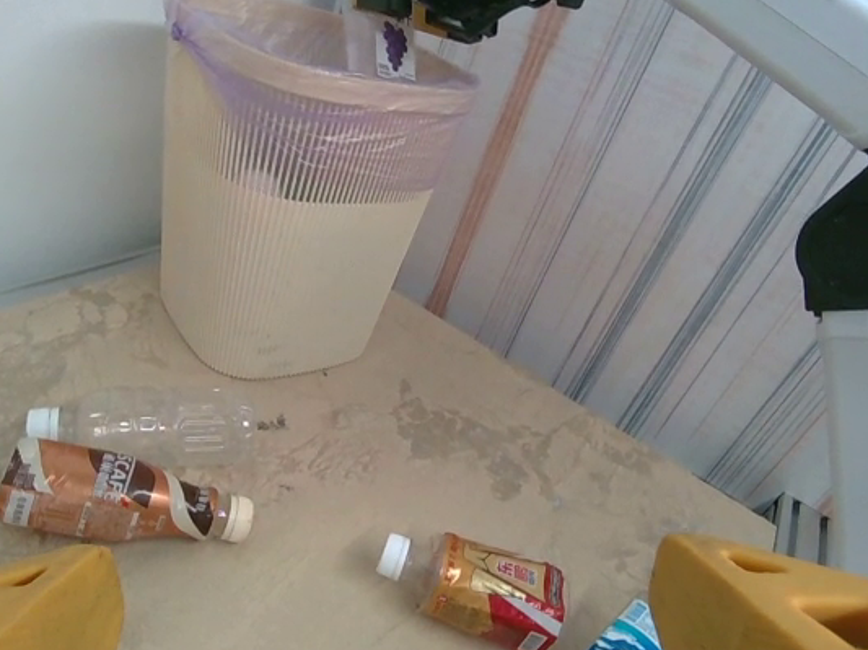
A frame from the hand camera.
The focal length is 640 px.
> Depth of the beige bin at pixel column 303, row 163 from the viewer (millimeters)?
About 483mm.
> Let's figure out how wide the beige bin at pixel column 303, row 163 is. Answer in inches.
About 9.3in.
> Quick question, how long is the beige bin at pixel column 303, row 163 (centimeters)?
About 37.4cm.
